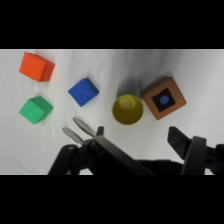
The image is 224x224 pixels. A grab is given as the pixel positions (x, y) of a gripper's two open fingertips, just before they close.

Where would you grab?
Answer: [[110, 111], [143, 104]]

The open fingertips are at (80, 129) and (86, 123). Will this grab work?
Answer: Yes

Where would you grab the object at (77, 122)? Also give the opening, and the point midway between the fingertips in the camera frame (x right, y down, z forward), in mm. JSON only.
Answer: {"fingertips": [[77, 129], [88, 122]], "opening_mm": 46, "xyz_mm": [-96, 41, 394]}

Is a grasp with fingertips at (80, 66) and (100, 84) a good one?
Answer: No

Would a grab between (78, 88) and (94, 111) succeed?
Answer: No

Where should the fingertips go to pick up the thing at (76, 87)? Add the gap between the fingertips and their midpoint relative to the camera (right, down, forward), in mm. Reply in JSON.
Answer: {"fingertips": [[78, 78], [93, 103]], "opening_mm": 83, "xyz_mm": [-76, -64, 349]}

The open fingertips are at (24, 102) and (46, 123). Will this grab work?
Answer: Yes

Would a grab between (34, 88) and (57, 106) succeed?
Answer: No

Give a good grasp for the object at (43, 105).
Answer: [[32, 96], [46, 119]]

